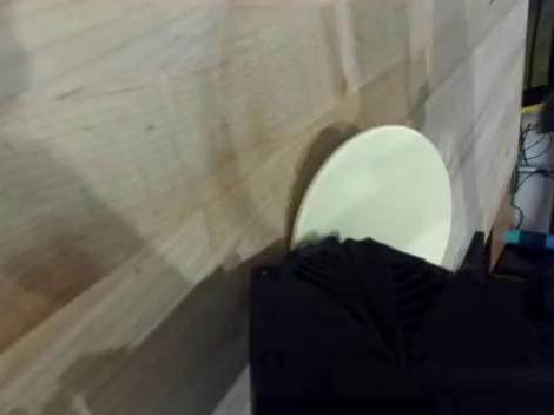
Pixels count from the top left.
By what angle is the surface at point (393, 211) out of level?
24°

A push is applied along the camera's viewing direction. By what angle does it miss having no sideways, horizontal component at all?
57°

